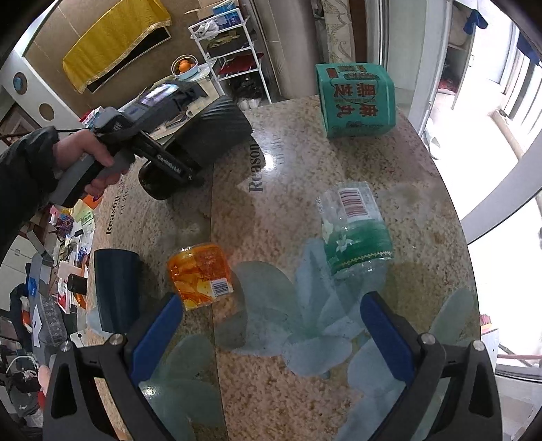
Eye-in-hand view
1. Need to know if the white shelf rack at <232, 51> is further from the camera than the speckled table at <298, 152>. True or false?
True.
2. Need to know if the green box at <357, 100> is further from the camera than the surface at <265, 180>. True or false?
False.
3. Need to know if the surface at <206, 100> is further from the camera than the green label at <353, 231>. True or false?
True.
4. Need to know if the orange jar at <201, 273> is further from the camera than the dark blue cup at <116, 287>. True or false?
False.
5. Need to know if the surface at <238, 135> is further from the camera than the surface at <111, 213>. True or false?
False.
